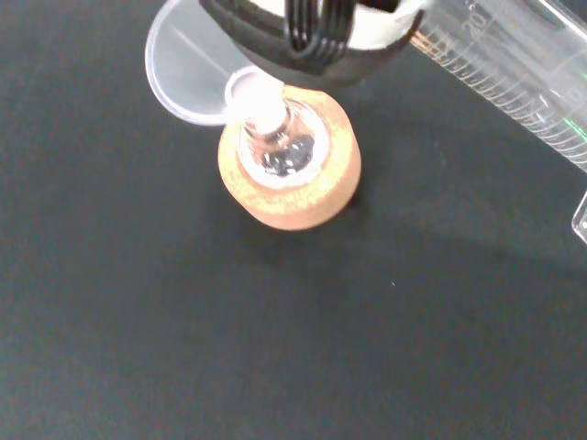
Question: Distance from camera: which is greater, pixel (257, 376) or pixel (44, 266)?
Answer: pixel (44, 266)

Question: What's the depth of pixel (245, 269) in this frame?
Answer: 0.329 m

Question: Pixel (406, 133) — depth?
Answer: 0.331 m

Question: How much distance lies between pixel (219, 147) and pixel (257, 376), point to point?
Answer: 0.131 m

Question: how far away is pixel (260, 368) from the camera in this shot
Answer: 0.310 m

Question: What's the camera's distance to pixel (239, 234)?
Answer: 0.337 m

